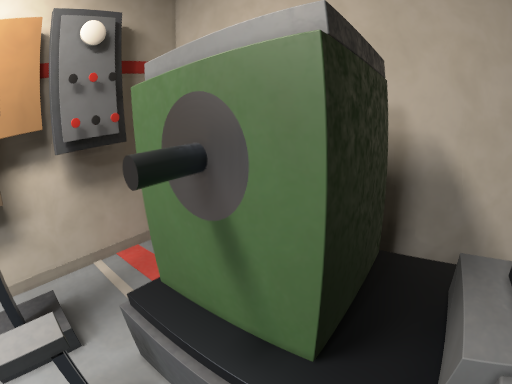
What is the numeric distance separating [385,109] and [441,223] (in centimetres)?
109.0

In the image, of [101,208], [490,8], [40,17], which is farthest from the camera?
[101,208]

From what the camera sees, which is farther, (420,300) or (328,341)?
(420,300)

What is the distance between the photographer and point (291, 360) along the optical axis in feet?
2.592

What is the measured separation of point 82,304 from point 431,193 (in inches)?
113.71

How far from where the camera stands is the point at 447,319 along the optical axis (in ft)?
2.647

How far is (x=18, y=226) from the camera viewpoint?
171.6 cm

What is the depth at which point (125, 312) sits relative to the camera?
45.34 inches

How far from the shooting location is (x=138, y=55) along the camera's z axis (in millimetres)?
2491

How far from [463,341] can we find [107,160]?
2.990m

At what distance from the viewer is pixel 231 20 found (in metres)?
2.280

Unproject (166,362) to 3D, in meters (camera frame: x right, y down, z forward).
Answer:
(-0.417, 0.794, 0.998)

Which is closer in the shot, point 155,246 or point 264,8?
point 155,246

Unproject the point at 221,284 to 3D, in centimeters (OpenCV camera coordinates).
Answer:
(-13.2, 35.3, 95.6)

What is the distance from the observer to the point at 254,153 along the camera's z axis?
2.310ft

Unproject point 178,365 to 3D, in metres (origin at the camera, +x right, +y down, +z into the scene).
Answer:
(-0.324, 0.725, 0.901)

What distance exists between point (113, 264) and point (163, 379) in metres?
1.601

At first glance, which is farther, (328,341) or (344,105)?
(328,341)

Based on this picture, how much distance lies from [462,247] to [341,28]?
1.845 meters

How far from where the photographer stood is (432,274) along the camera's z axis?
1150mm

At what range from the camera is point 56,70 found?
5.496 ft

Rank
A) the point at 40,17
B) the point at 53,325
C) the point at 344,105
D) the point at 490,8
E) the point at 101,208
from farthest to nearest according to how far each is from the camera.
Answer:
the point at 101,208 → the point at 40,17 → the point at 490,8 → the point at 53,325 → the point at 344,105

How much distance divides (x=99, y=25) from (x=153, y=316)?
2445mm
